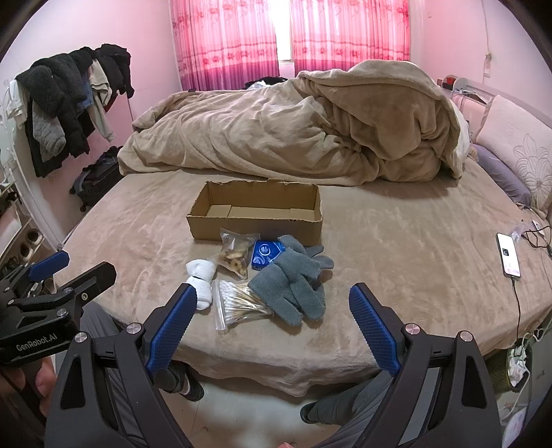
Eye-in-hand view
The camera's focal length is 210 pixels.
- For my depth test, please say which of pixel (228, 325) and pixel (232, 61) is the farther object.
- Pixel (232, 61), by depth.
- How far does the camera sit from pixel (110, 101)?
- It's roughly 110.1cm from the lens.
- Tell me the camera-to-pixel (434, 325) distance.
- Looks like 26.2cm.
